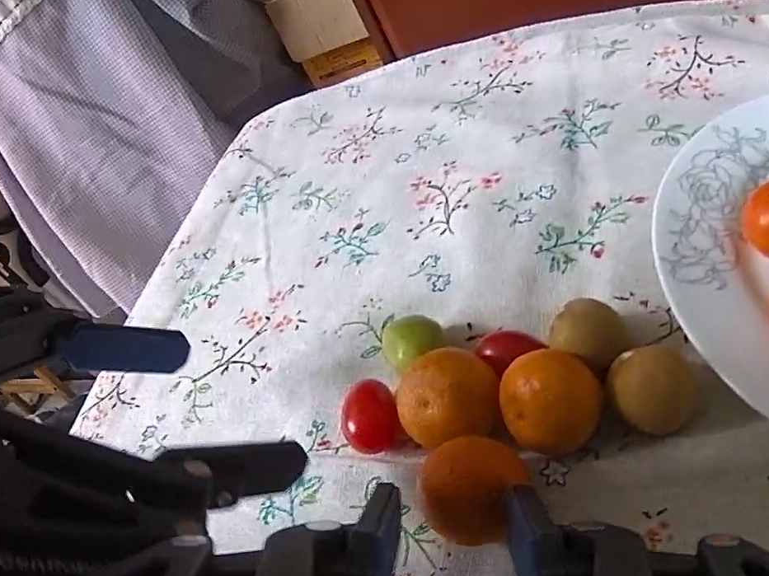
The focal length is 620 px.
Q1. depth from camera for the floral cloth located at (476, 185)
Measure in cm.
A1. 29.3 cm

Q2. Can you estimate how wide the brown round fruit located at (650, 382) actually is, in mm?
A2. 28 mm

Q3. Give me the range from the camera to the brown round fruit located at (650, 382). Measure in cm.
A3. 17.3 cm

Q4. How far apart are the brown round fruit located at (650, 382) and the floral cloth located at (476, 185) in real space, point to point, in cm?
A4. 15.7 cm

